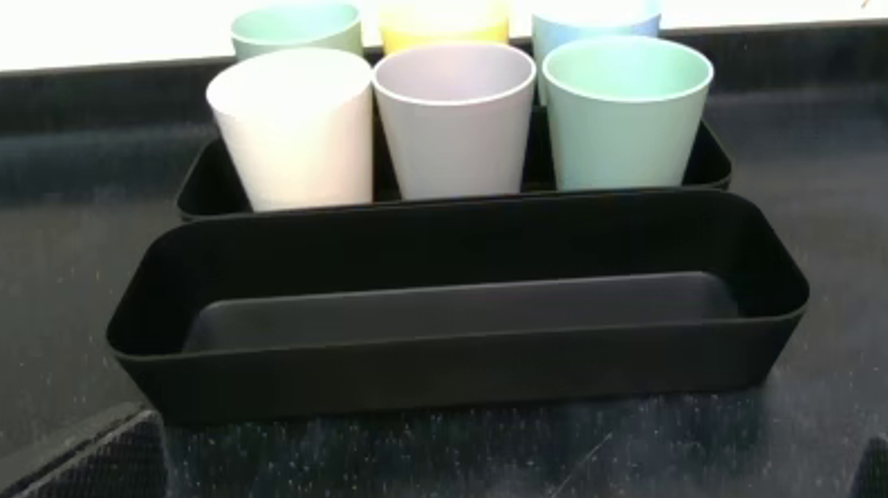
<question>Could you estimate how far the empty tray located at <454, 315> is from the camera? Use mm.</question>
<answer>~333 mm</answer>
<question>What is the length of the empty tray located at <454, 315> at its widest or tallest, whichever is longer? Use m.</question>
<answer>~0.266 m</answer>
